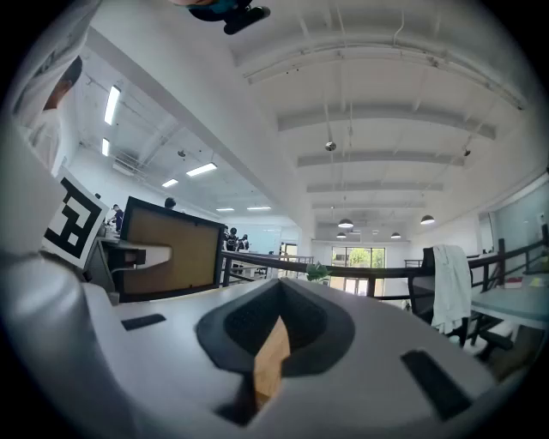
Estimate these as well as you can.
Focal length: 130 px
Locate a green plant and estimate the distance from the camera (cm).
(317, 271), 71cm
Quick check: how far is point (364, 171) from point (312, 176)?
165cm.
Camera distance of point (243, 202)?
603cm.
